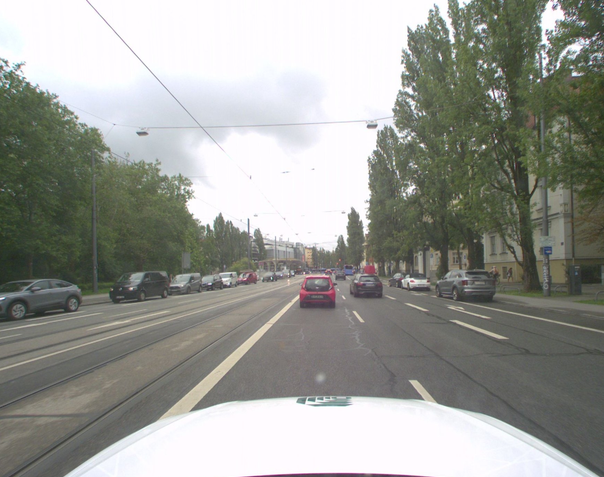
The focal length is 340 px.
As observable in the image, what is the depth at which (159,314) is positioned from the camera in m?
13.3

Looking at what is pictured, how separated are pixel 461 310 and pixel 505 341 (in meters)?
6.27

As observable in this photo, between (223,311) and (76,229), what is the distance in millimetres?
24481

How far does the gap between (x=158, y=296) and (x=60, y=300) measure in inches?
334

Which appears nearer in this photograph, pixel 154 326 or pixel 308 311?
pixel 154 326

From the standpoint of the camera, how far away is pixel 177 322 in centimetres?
1090

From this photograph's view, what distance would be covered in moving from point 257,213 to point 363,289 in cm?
3355

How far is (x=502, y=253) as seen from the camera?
3431 cm

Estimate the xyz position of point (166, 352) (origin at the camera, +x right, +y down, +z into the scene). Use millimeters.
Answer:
(-2620, 2207, 6537)

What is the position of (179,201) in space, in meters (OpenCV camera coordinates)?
(-18.54, -5.35, 53.19)

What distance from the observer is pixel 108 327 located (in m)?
10.2

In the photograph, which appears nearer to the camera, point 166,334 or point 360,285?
point 166,334

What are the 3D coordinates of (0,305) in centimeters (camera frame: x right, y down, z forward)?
(-1123, 254, 1305)

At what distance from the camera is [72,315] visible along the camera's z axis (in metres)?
14.9

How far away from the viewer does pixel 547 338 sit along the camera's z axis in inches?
283

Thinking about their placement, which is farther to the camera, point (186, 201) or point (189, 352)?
point (186, 201)

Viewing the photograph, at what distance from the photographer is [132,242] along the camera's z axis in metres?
43.2

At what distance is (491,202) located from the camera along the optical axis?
21.0m

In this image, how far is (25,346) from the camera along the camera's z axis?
7596mm

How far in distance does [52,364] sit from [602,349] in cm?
1015

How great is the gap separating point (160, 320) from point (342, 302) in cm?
893

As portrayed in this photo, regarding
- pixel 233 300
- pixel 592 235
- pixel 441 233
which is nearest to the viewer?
pixel 233 300

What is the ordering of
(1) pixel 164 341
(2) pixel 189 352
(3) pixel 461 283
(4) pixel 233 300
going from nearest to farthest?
(2) pixel 189 352 → (1) pixel 164 341 → (3) pixel 461 283 → (4) pixel 233 300
